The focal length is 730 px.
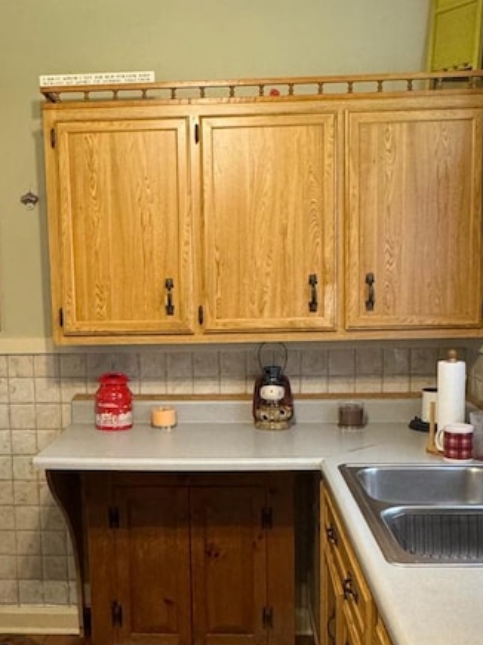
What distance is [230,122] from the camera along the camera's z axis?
265 cm

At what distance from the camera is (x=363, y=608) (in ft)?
5.25

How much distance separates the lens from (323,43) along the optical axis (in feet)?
9.56

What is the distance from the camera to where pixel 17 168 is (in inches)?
116

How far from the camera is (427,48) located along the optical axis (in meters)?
2.92

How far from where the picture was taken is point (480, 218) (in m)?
2.67

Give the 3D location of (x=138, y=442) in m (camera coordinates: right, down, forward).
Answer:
(-0.38, 0.45, 2.65)

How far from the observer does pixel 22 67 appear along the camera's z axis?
9.58 ft

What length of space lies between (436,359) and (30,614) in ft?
6.66

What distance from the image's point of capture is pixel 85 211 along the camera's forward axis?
2.66 metres

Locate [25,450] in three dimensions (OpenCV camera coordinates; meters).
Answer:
(-0.92, 0.54, 3.01)

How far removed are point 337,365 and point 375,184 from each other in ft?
2.50

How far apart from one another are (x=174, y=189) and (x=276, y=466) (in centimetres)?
106

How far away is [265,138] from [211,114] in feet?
0.70

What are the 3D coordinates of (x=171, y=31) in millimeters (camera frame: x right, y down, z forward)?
(-280, -1127, 2904)

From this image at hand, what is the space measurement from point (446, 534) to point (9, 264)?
1.98 meters

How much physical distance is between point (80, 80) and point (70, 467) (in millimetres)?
1496

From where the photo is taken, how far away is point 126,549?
267cm
